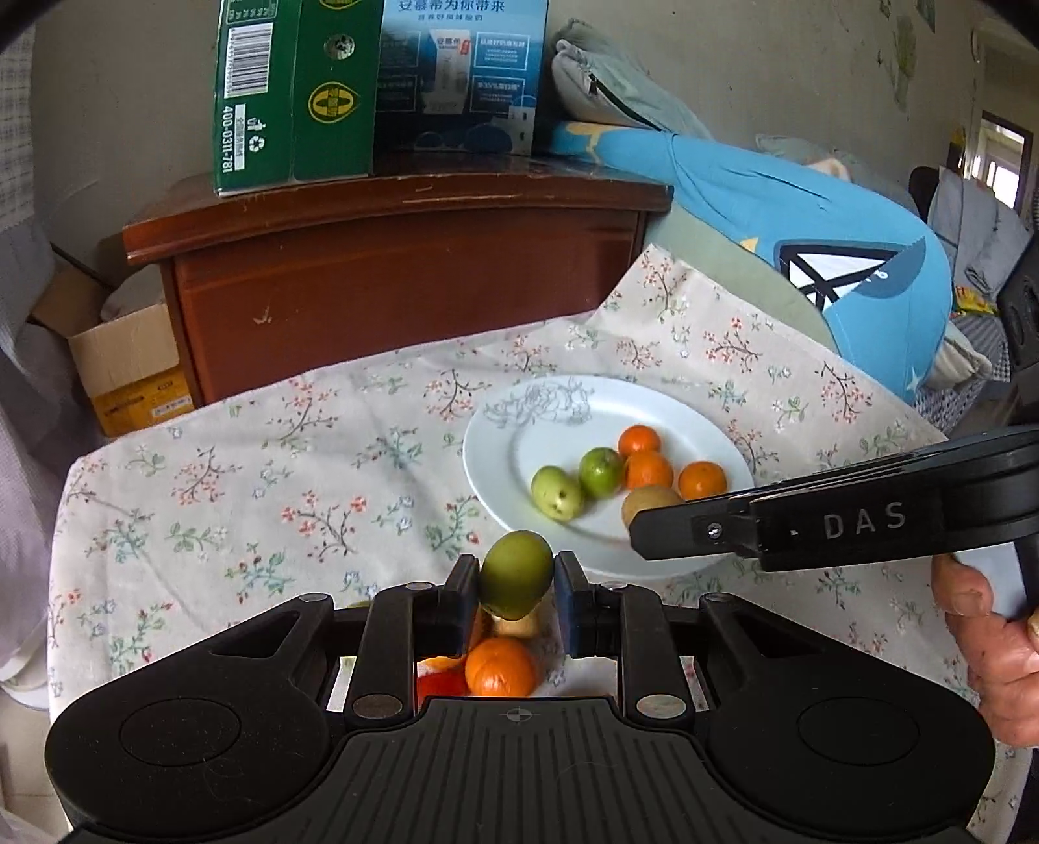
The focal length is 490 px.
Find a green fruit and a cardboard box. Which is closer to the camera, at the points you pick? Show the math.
Green fruit: pixel (517, 563), depth ≈ 14.7 cm
Cardboard box: pixel (297, 65), depth ≈ 21.4 cm
Compare the depths: 14.7 < 21.4
Answer: green fruit
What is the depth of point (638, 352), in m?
0.47
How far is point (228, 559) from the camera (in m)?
0.24
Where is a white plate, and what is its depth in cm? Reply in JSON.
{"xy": [539, 423], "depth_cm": 36.0}
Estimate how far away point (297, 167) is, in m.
0.26
